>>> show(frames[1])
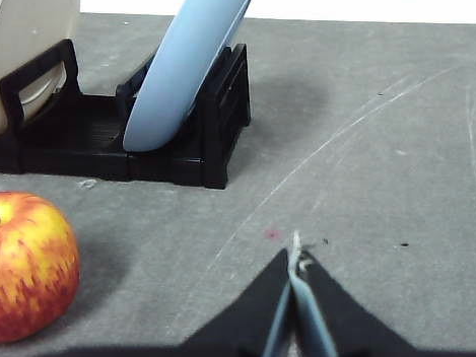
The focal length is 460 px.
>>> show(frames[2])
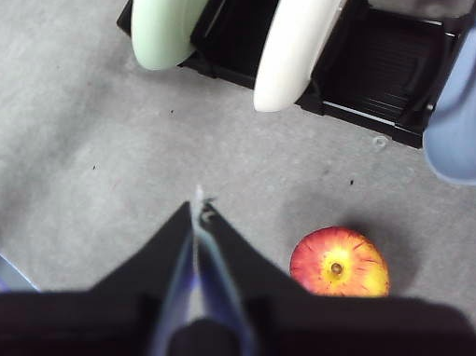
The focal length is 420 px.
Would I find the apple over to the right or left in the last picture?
right
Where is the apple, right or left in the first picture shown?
left
